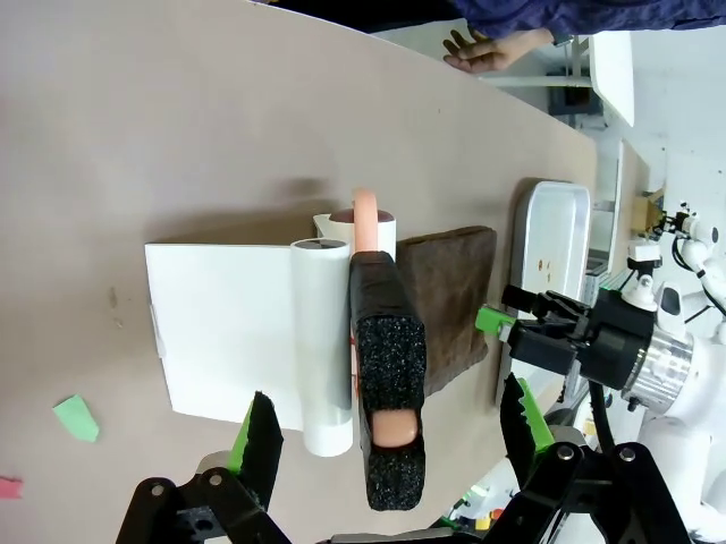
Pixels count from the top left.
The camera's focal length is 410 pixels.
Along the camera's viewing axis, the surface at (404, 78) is 306mm out.
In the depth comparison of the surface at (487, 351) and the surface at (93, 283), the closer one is the surface at (93, 283).
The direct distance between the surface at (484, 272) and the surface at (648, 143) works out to 3508mm.
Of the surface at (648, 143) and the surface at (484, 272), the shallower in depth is the surface at (484, 272).
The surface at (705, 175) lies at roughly 2495mm from the camera.
